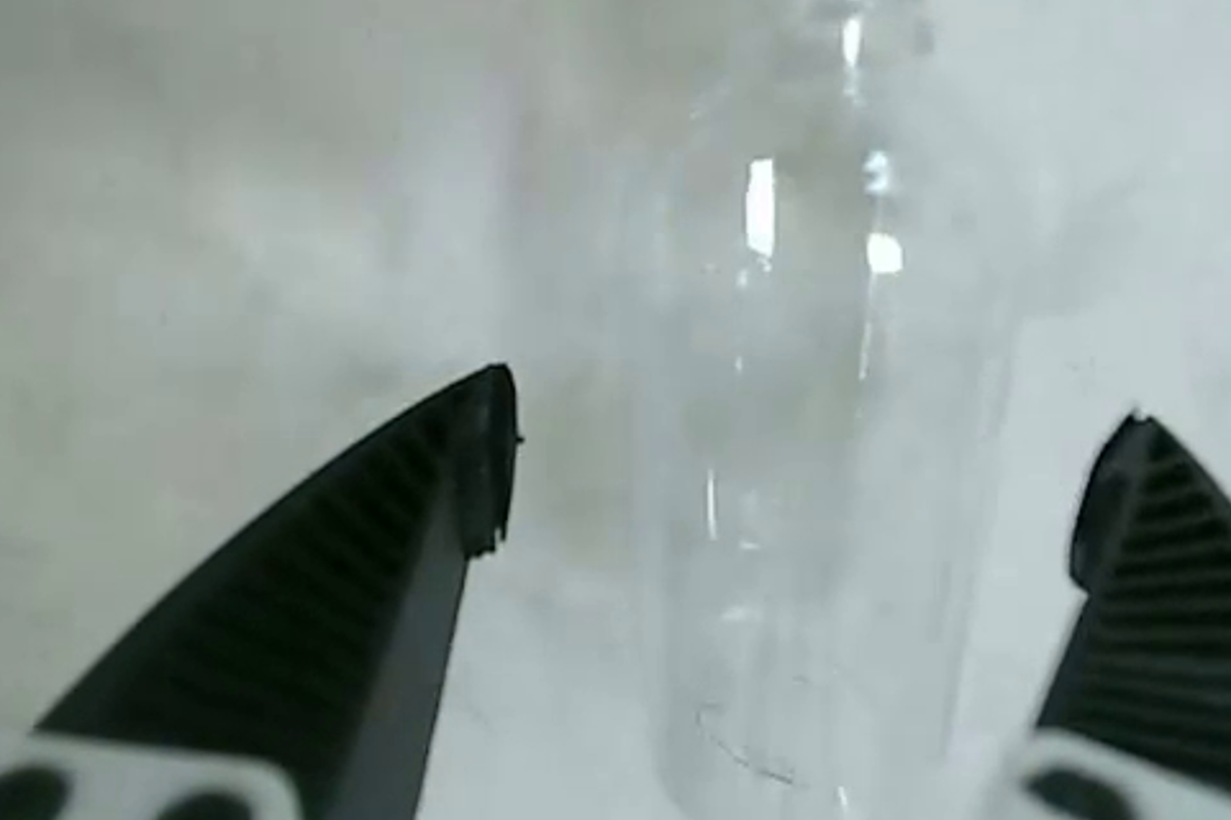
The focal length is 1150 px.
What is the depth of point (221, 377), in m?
0.16
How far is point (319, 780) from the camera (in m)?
0.08
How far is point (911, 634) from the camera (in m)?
0.18
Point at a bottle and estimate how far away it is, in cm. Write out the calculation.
Location: (819, 288)
Opposite edges: (634, 386), (1001, 386)
Size in the image = 1001 - 634 = 367 px
True size: about 4.9 cm
Distance from the camera = focal length * true size / size in the image = 1150 * 4.9 / 367 = 15.4 cm
